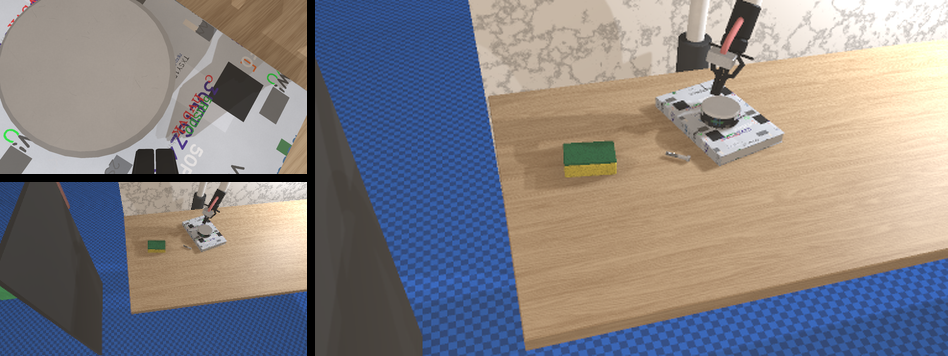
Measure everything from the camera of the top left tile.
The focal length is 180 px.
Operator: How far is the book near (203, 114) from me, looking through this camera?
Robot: 123 millimeters
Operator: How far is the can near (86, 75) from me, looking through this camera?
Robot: 82 millimeters
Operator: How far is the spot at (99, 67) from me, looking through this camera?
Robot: 83 millimeters
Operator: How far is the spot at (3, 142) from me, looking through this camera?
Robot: 107 millimeters
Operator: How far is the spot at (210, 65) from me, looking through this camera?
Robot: 127 millimeters
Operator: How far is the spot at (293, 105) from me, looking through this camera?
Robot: 131 millimeters
